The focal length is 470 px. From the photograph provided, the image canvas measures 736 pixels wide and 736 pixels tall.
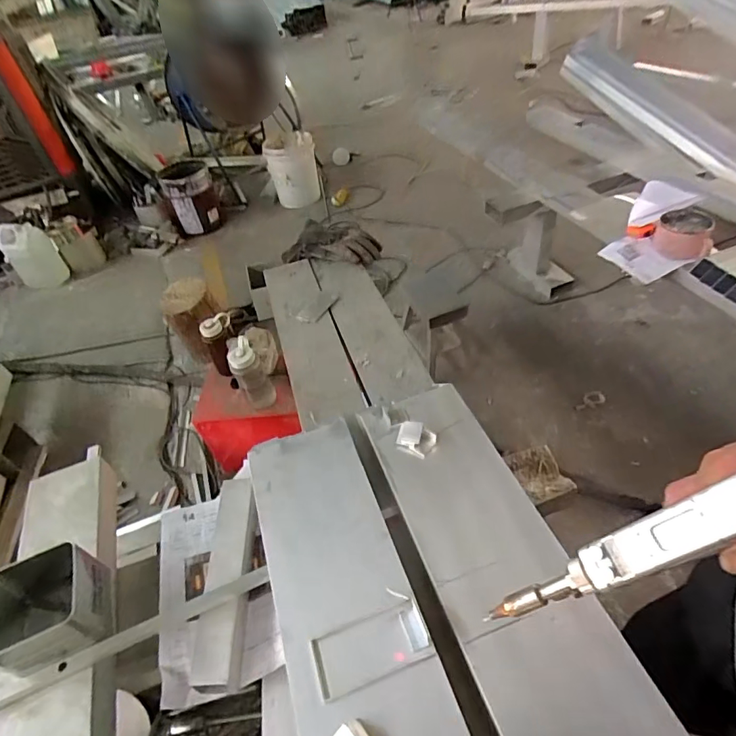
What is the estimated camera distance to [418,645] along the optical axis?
487mm

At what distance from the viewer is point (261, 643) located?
0.64 meters

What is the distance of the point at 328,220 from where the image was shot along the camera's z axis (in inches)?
106.48

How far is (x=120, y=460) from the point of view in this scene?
1.66 meters

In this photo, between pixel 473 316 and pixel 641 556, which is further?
pixel 473 316

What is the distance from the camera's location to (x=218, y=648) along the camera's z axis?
1.999 ft

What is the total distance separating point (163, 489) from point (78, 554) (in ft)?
3.25

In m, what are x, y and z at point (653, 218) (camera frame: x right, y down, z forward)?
(0.823, -0.431, 1.368)

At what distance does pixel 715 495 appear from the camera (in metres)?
0.31

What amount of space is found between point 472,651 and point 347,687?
0.13 meters

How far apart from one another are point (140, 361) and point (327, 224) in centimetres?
127.8

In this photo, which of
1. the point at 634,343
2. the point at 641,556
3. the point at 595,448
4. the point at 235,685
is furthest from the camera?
the point at 634,343

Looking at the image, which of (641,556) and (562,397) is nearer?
(641,556)

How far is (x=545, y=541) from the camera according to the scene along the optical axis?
1.750 feet

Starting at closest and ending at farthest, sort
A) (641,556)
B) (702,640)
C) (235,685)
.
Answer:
(641,556)
(702,640)
(235,685)

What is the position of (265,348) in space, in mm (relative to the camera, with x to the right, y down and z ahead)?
(-286, -54, 1319)

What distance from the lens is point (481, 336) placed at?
6.358ft

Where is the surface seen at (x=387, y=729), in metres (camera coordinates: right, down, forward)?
(0.018, 0.342, 0.449)

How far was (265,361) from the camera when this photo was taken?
131.7 cm

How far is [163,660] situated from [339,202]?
8.373 feet

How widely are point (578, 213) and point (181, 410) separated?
1.56 m

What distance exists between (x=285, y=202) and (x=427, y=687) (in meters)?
2.69

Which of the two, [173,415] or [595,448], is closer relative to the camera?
[595,448]
